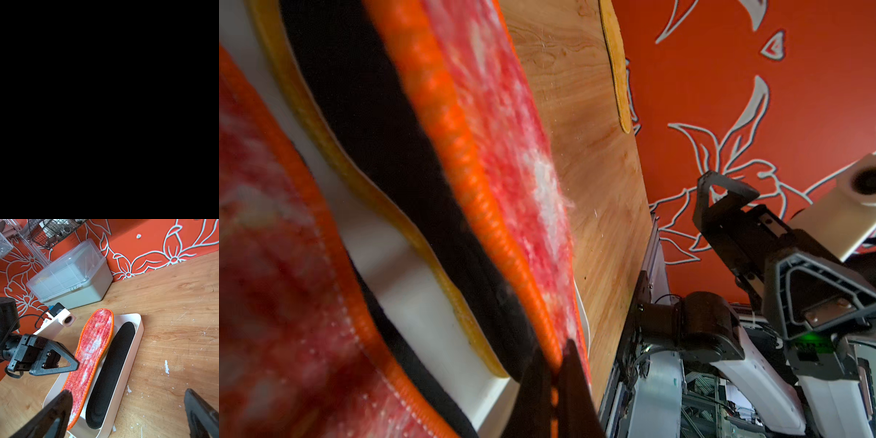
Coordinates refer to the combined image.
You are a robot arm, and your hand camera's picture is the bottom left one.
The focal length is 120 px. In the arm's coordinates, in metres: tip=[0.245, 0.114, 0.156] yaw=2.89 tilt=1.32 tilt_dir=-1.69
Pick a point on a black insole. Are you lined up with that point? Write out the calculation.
Black insole: pixel (112, 369)
Spot straight below the gripper: (170, 431)
Offset right in the image ≈ -0.098 m
Offset up in the image ≈ 0.106 m
Image right, in the arm's axes = (cos(yaw), sin(yaw)) = (cos(2.89), sin(2.89)) = (-0.969, 0.249)
Image up, in the arm's axes = (-sin(yaw), cos(yaw)) = (-0.249, -0.969)
Move = offset right * image right + offset up * image up = -0.098 * (-0.969, 0.249) + 0.106 * (-0.249, -0.969) = (0.069, -0.127) m
Target = tip + move = (0.245, 0.114) + (0.069, -0.127) = (0.314, -0.013) m
Length of the move = sqrt(0.069^2 + (-0.127)^2) = 0.145 m
Lined up (within 0.02 m)? 0.145 >= 0.02, so no
